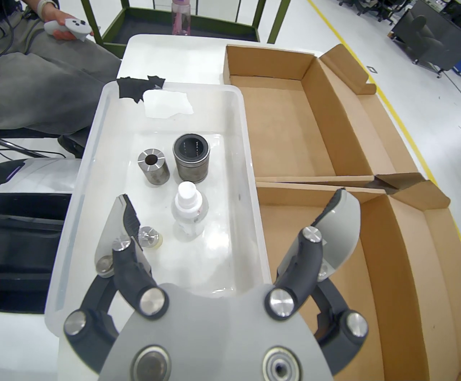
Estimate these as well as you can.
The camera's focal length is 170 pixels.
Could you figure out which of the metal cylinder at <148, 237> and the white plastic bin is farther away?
The white plastic bin.

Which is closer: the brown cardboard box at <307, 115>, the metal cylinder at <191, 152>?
The metal cylinder.

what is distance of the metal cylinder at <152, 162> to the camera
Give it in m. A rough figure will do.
Roughly 0.26 m.

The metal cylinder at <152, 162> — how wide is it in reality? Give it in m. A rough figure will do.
Roughly 0.04 m.

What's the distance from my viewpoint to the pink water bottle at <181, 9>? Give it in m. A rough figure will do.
Roughly 0.61 m.

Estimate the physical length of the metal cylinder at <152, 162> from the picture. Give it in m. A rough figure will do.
Roughly 0.06 m.

